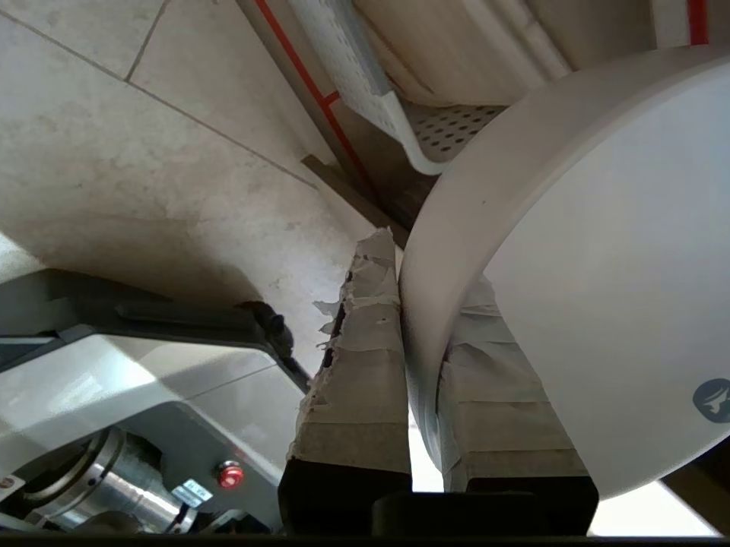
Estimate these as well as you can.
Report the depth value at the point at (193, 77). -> Roughly 58.1 centimeters from the viewpoint.
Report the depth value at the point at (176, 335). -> Roughly 45.3 centimeters from the viewpoint.
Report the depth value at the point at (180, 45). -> Roughly 56.0 centimeters from the viewpoint.
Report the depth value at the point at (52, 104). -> Roughly 53.5 centimeters from the viewpoint.
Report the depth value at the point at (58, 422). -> Roughly 42.7 centimeters from the viewpoint.
